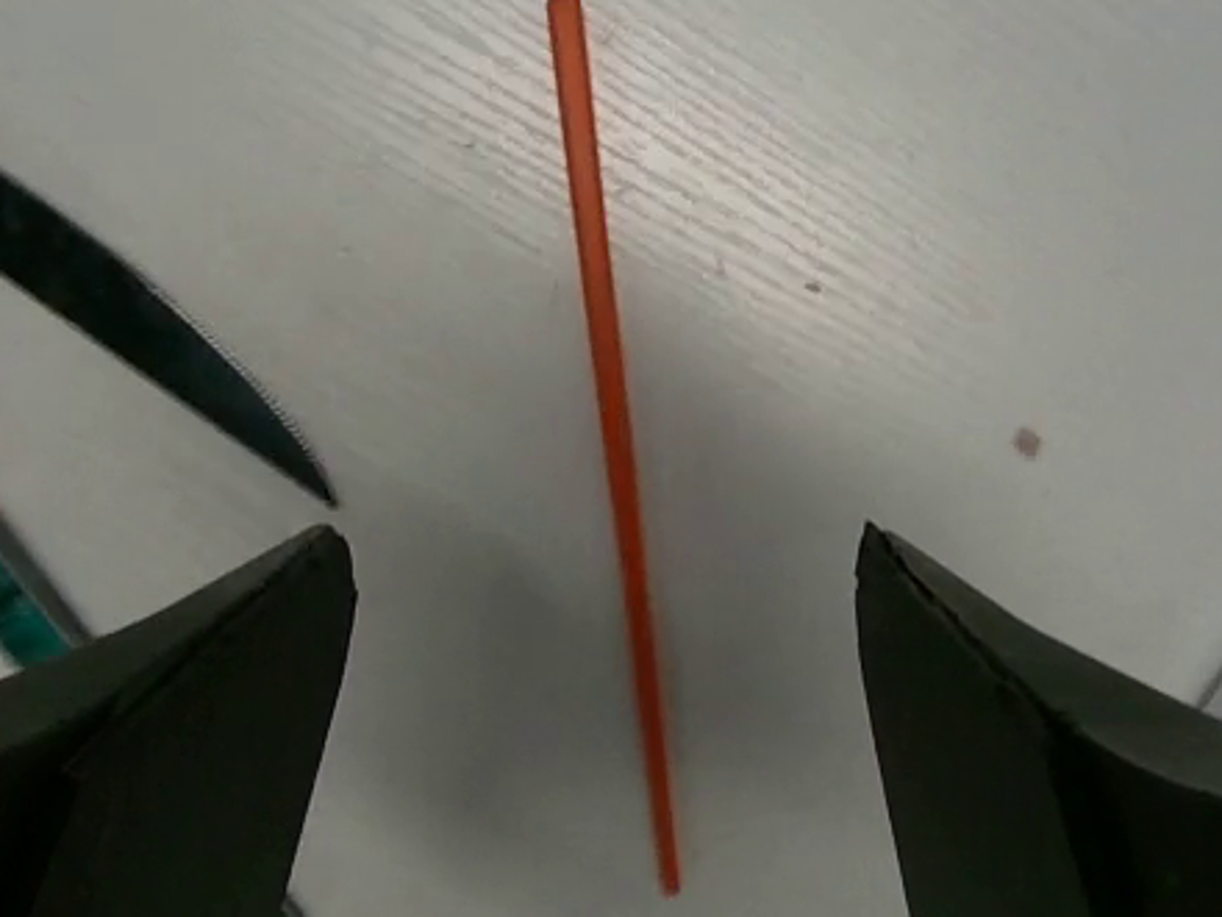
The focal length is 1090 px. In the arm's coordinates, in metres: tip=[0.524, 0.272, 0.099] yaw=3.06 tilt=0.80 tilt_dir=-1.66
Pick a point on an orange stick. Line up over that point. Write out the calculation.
Orange stick: at (615, 443)
Going straight down, the gripper lands at: (614, 475)
Gap right in the image ≈ 0.000 m
Gap up in the image ≈ 0.006 m
Image right, in the arm's axes = (cos(yaw), sin(yaw)) = (cos(3.06), sin(3.06)) = (-0.997, 0.082)
Image up, in the arm's axes = (-sin(yaw), cos(yaw)) = (-0.082, -0.997)
Move = gap right × image right + gap up × image up = 0.000 × (-0.997, 0.082) + 0.006 × (-0.082, -0.997) = (0.000, -0.006) m
Goal = tip + move = (0.524, 0.272) + (0.000, -0.006) = (0.524, 0.266) m
Distance to move = √(0.000² + (-0.006)²) = 0.006 m
Lined up before the move (within 0.02 m)? 0.006 < 0.02, so yes
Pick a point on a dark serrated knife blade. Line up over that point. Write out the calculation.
Dark serrated knife blade: at (95, 315)
Going straight down, the gripper lands at: (614, 475)
Gap right in the image ≈ -0.106 m
Gap up in the image ≈ 0.031 m
Image right, in the arm's axes = (cos(yaw), sin(yaw)) = (cos(3.06), sin(3.06)) = (-0.997, 0.082)
Image up, in the arm's axes = (-sin(yaw), cos(yaw)) = (-0.082, -0.997)
Move = gap right × image right + gap up × image up = -0.106 × (-0.997, 0.082) + 0.031 × (-0.082, -0.997) = (0.103, -0.040) m
Goal = tip + move = (0.524, 0.272) + (0.103, -0.040) = (0.627, 0.232) m
Distance to move = √(0.103² + (-0.040)²) = 0.110 m
Lined up before the move (within 0.02 m)? 0.110 ≥ 0.02, so no
